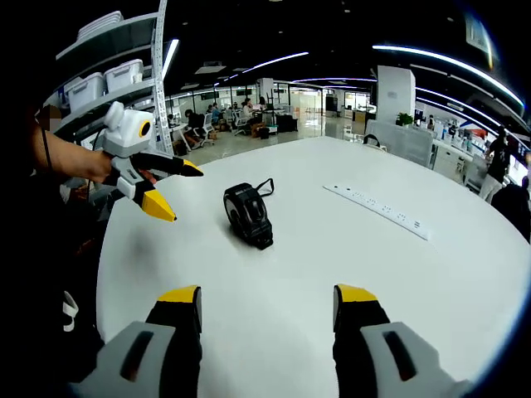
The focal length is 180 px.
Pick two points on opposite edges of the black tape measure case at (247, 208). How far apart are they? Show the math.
True size ≈ 9.4 cm
Endpoints: (247, 242), (248, 183)
Apparent size = √((248 - 247)² + (242 - 183)²) = 59 px
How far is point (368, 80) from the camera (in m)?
4.014
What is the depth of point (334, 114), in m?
5.183
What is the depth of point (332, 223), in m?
0.313
